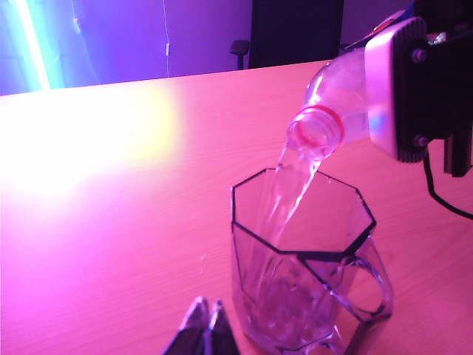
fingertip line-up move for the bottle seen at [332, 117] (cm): 6.1 to the right, then 1.4 up
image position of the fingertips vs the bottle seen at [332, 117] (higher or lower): lower
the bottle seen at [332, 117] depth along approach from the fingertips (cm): 12.7
